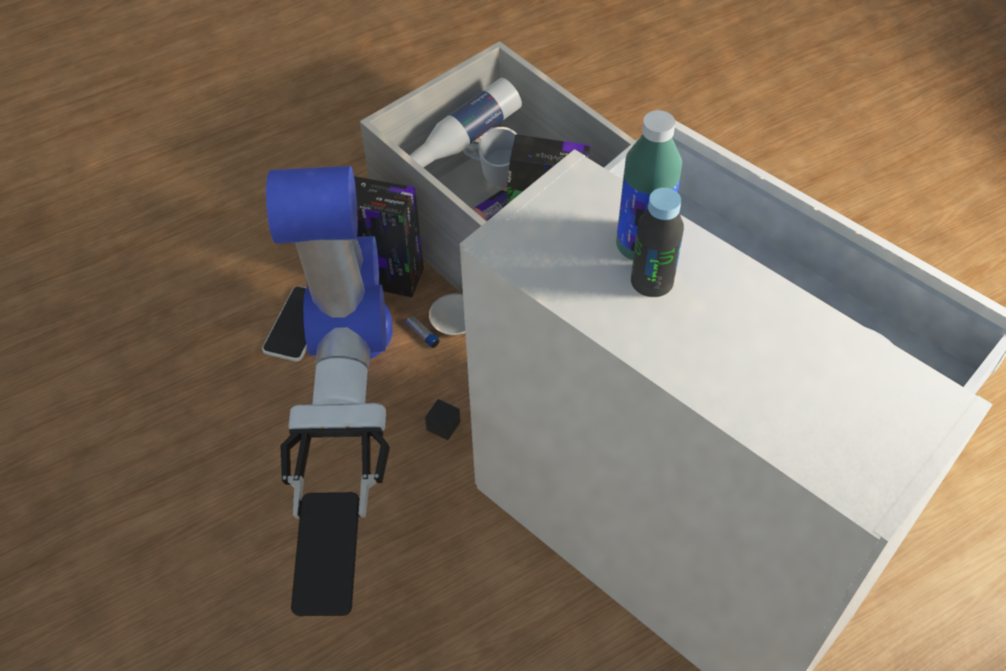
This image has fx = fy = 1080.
I'm checking: the cube at (442, 419) further than 2 m from the camera? Write 1 for yes and 0 for no.

0

What is the distance between the camera and the battery at (422, 331) in m? Just the number.

1.75

Looking at this photo, what's the depth of the mug at (494, 154) in m? Just the number.

1.91

In this picture, how far from the camera is the phone at (288, 329) in m? Just the number.

1.77

Tell me: pixel (766, 659) or pixel (39, 365), which is nearer the camera?

pixel (766, 659)

How far does pixel (16, 540) lie from the point of view of this shot in m? Just the number.

1.56

